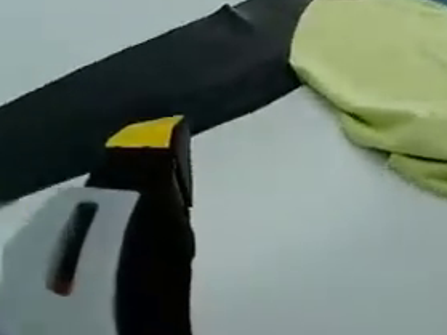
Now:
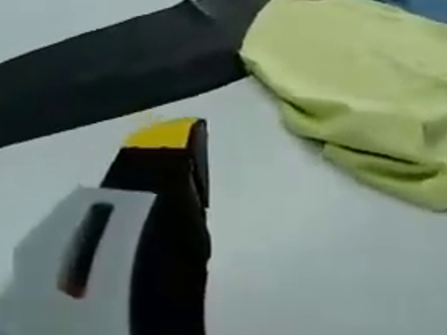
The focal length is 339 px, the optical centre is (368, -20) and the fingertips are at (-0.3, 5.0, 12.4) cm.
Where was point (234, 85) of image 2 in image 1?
[289, 97]
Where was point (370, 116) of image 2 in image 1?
[430, 121]
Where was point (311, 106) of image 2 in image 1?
[370, 115]
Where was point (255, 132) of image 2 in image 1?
[313, 144]
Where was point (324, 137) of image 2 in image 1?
[388, 146]
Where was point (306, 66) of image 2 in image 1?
[357, 71]
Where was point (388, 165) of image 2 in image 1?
out of view
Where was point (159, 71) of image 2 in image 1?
[206, 87]
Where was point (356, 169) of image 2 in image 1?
[420, 177]
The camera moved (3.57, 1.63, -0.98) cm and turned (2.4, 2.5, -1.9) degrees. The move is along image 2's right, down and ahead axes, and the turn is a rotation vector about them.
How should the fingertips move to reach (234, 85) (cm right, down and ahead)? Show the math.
Same point in image 1: (289, 97)
Lens distortion: too large to triangulate
Estimated depth ≈ 28.6 cm
Right of the camera ≈ -12.5 cm
Down from the camera ≈ 9.8 cm
Offset = (right, down, depth) - fingertips = (-12.5, 9.8, 28.6) - (-0.3, 5.0, 12.4) = (-12.2, 4.8, 16.2) cm
Between the fingers? no
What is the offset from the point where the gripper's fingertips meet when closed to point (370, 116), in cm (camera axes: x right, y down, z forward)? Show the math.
Same point in image 1: (430, 121)
Lens distortion: too large to triangulate
Estimated depth ≈ 26.1 cm
Right of the camera ≈ 0.2 cm
Down from the camera ≈ 11.1 cm
Offset = (right, down, depth) - fingertips = (0.2, 11.1, 26.1) - (-0.3, 5.0, 12.4) = (0.5, 6.1, 13.7) cm
Between the fingers? no
